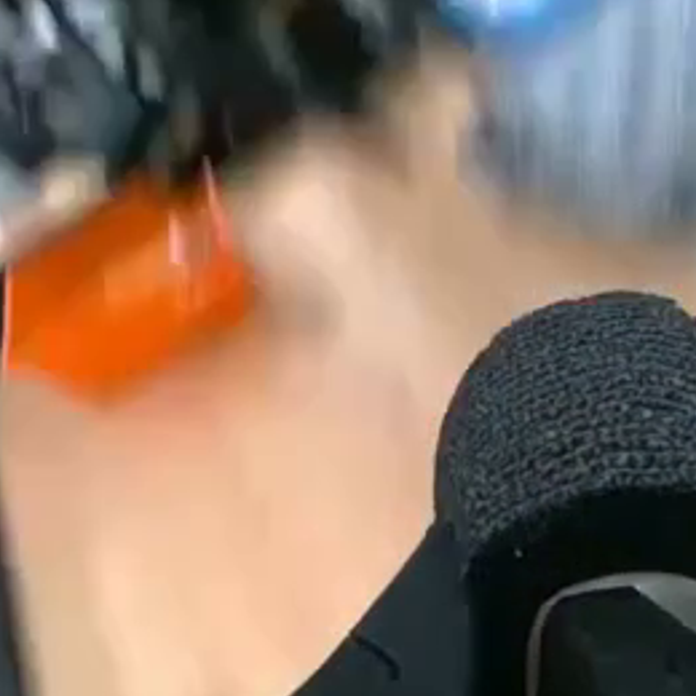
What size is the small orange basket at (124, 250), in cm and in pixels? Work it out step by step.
Real size ≈ 15.2 cm
Edges: (5, 361), (226, 225)
Size in the image = √((226 - 5)² + (361 - 225)²) = 259 px
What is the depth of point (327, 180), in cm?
58.9
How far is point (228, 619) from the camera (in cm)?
40.3
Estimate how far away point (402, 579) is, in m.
0.089
